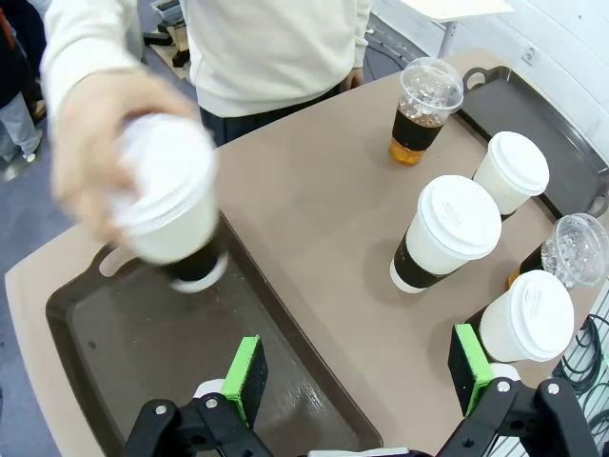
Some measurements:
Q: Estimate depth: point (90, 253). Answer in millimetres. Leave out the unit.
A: 435
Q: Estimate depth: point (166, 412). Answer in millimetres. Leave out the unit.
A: 84
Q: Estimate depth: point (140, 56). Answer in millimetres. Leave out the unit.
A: 1670
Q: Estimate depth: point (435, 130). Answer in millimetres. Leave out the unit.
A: 454
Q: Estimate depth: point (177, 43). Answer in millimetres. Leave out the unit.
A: 1801
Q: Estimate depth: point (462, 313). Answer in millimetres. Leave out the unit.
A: 431
